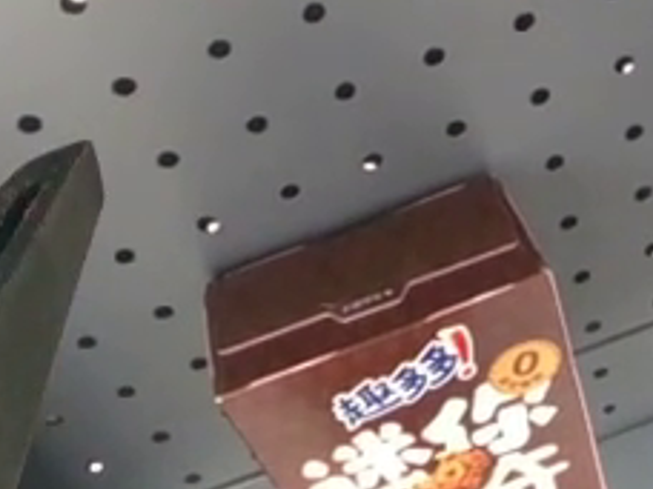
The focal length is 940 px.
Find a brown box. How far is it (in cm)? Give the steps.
Location: (393, 364)
Edges: (267, 470), (567, 356)
Size in the image = √((567 - 267)² + (470 - 356)²) = 321 px
True size ≈ 8.7 cm
Distance = focal length · true size / size in the image = 940 · 8.7 / 321 = 25.5 cm
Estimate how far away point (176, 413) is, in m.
0.300
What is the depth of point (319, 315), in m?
0.245
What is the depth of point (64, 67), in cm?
22.1
